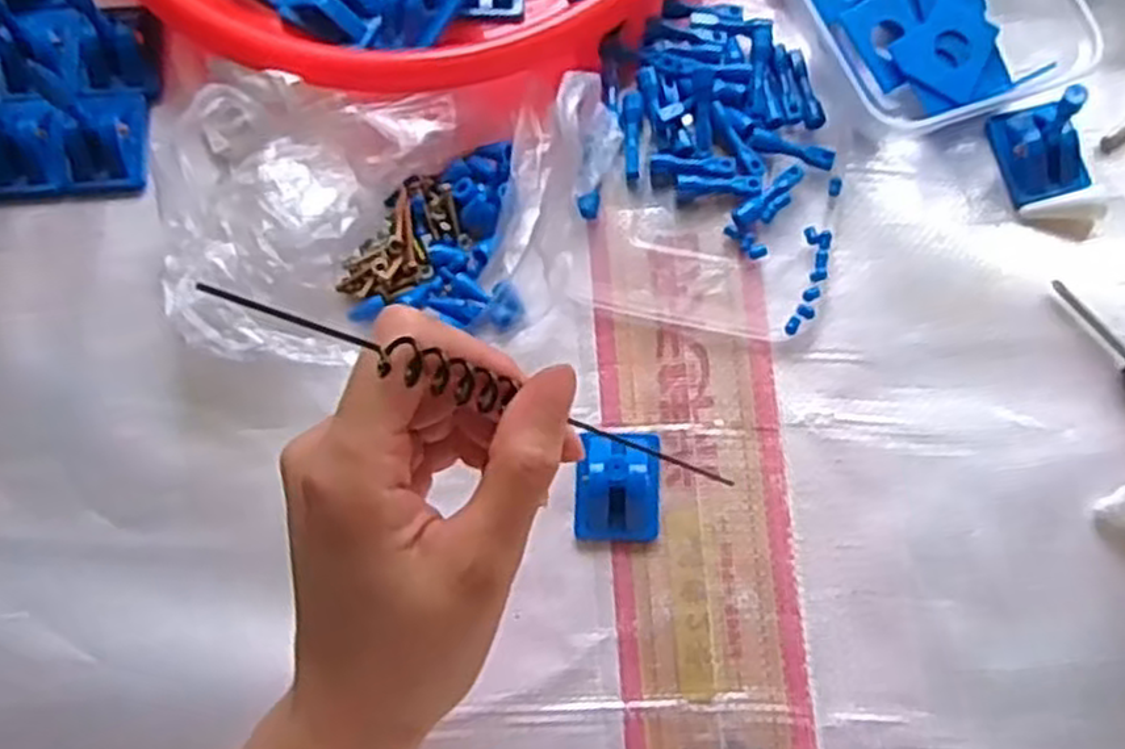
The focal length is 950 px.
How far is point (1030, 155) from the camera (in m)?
0.39
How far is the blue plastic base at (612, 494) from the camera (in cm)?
38.1
